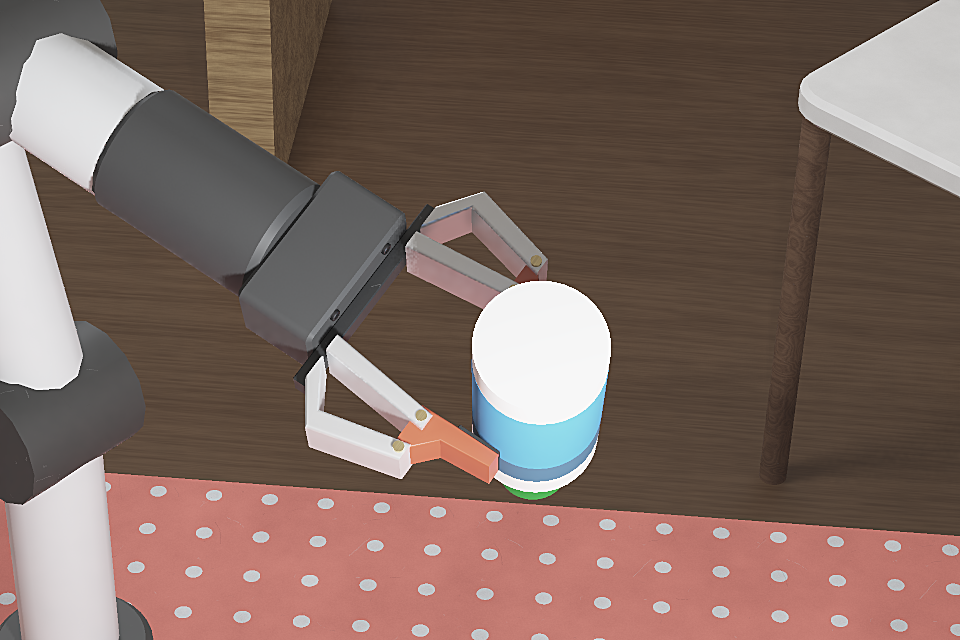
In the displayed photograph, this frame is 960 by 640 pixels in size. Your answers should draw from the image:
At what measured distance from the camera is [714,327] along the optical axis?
8.714ft

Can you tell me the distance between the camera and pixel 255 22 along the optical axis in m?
2.677

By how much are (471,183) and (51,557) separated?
1.684 meters

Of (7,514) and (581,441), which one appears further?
(7,514)

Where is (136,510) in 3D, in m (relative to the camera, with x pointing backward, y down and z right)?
(-1.436, 0.114, -0.205)

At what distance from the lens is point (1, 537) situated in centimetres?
141.4

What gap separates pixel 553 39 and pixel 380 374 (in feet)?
7.418

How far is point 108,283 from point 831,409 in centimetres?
81.2

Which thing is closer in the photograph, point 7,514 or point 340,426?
point 340,426

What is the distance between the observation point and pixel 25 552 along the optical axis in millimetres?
1231

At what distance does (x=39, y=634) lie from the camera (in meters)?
1.263

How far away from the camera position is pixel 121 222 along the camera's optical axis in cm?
279.1

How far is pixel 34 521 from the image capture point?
3.983 ft

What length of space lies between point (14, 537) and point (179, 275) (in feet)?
4.892

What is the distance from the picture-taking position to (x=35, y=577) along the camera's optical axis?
4.062ft

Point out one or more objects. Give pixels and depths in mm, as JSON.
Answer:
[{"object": "bottle", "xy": [539, 384], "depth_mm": 865}]

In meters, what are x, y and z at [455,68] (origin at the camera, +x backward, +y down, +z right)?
(-3.086, -0.322, -0.031)

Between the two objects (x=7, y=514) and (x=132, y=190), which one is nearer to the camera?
(x=132, y=190)
